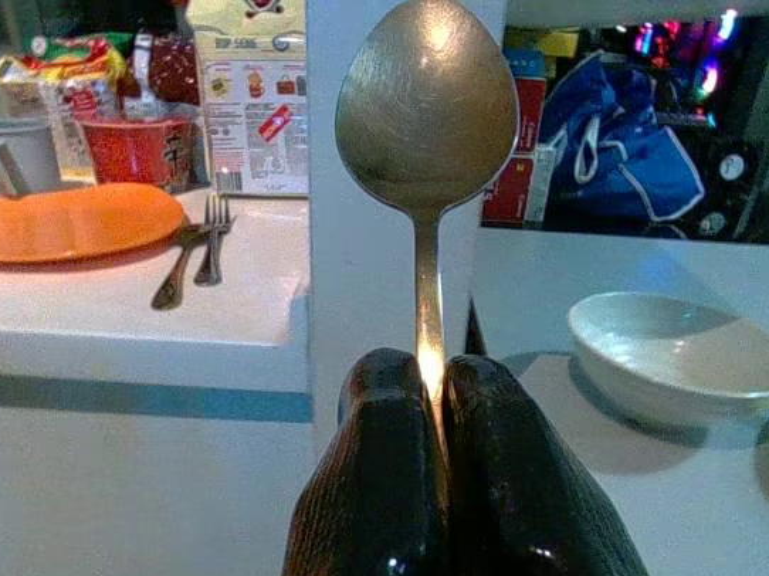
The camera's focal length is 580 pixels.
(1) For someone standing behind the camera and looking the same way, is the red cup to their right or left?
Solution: Left.
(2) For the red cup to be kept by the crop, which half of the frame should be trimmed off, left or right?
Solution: Right.
